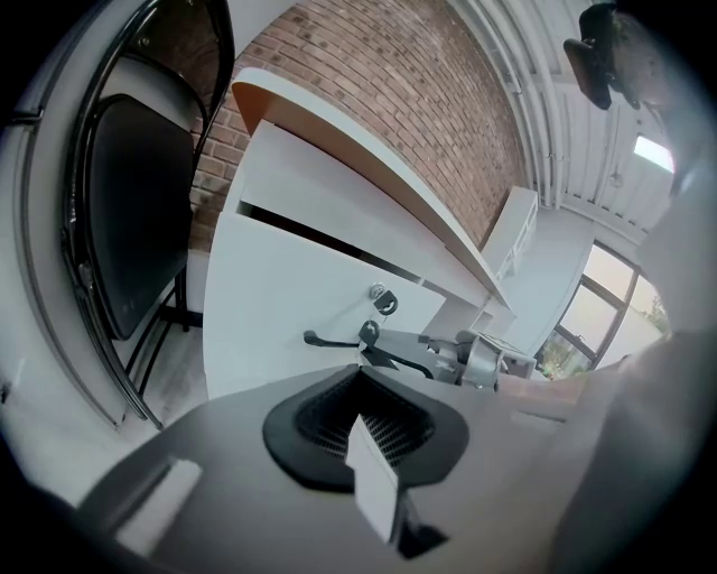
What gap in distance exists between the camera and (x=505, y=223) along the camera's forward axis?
51.02 inches

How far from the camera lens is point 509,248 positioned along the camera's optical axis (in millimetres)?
1269

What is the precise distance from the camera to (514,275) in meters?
1.94

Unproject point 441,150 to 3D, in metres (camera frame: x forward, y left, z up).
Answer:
(0.782, -0.476, 0.805)

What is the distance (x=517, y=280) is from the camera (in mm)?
1979

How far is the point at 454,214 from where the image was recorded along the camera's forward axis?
3.634ft

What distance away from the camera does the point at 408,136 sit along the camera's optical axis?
66.1 cm

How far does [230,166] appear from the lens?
42.9cm

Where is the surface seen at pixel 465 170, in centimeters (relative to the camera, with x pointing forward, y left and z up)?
(93.8, -73.4, 81.5)

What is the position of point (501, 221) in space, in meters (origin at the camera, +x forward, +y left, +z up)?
(1.328, -1.393, 0.642)

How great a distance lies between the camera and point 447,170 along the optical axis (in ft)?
2.87

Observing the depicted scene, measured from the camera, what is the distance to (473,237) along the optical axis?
4.537 feet
